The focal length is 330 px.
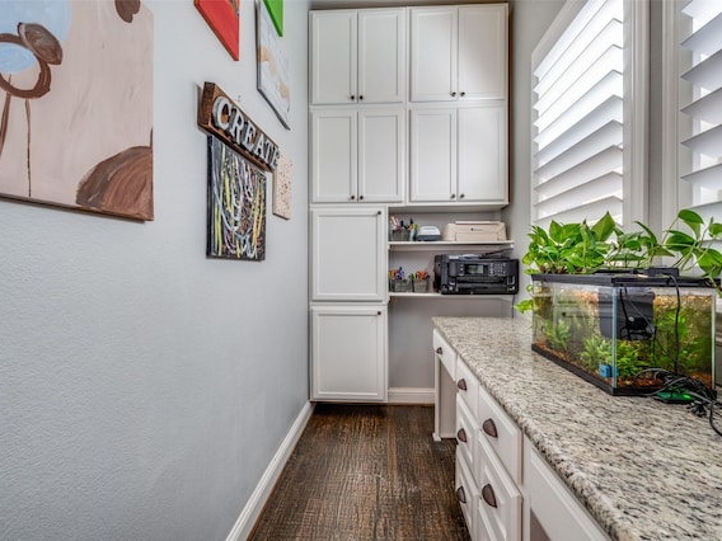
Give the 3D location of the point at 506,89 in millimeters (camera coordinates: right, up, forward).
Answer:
(1035, 1284, 2337)

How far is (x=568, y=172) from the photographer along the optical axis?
60.5 inches

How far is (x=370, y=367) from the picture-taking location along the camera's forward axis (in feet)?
7.95

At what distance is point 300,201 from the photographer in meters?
2.26

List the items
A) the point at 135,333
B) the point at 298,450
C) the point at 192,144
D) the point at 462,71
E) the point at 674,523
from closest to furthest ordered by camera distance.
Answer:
the point at 674,523 < the point at 135,333 < the point at 192,144 < the point at 298,450 < the point at 462,71

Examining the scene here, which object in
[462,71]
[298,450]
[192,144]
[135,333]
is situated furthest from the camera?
[462,71]

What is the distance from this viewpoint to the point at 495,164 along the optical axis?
2.36 metres

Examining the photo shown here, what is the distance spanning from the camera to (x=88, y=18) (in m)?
0.63

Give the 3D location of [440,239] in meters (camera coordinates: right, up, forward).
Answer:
(0.63, 0.24, 2.61)

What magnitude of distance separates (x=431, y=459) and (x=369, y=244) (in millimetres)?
1415

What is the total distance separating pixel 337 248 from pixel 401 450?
4.53 feet

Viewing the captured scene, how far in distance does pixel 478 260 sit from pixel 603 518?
77.7 inches

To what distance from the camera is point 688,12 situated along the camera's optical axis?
3.05 ft

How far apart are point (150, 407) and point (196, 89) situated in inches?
35.6

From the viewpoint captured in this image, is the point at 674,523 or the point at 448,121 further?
the point at 448,121

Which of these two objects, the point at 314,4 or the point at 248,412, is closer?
the point at 248,412

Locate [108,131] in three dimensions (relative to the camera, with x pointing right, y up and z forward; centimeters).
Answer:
(-50, 28, 68)

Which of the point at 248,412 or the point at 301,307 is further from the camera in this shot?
the point at 301,307

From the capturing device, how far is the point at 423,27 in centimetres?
239

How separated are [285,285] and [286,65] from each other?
1246 millimetres

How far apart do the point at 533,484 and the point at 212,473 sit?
0.96 metres

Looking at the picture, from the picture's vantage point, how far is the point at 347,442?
82.0 inches

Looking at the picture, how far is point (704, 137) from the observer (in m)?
0.87
